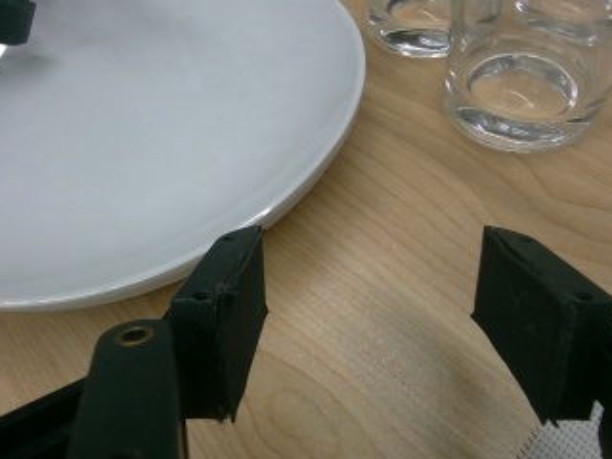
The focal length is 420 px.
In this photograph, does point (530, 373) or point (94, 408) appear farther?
point (530, 373)

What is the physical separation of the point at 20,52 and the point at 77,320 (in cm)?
15.7

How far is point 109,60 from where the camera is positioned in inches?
8.69

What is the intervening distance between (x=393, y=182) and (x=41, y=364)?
0.453 ft

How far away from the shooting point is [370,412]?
0.12m

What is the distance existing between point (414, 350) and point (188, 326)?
8.0 centimetres

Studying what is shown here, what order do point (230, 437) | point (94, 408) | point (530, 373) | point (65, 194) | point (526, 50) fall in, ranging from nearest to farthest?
point (94, 408)
point (530, 373)
point (230, 437)
point (526, 50)
point (65, 194)

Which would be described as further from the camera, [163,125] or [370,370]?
[163,125]

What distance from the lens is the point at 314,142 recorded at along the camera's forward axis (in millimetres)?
151

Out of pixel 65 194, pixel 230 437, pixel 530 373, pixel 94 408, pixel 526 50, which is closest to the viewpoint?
pixel 94 408

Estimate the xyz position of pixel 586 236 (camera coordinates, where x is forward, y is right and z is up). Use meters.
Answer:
(0.139, 0.098, -0.002)

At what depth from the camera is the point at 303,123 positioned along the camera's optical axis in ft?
0.55

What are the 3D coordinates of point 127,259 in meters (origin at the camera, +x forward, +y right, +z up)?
(0.147, -0.061, -0.010)

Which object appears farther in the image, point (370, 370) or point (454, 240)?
point (454, 240)

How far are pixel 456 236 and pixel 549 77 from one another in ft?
0.21

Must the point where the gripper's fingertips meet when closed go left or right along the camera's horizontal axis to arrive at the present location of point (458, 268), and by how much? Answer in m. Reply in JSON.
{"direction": "right", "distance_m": 0.035}

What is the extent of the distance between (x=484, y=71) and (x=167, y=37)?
0.16m

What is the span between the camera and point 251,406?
12.4 cm

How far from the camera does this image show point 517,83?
14.6cm

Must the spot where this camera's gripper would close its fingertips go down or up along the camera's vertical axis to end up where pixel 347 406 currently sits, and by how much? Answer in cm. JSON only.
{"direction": "down", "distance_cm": 4.5}

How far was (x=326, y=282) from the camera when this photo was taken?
143 millimetres

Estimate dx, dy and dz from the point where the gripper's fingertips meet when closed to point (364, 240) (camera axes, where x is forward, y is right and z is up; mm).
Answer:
(39, 5, 3)

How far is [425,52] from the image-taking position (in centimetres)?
20.1

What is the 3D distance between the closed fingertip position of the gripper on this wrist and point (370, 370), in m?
0.04

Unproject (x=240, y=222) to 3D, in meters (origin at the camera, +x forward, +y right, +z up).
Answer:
(0.127, -0.020, 0.002)

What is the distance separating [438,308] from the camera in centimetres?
13.2

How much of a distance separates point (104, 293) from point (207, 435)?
50mm
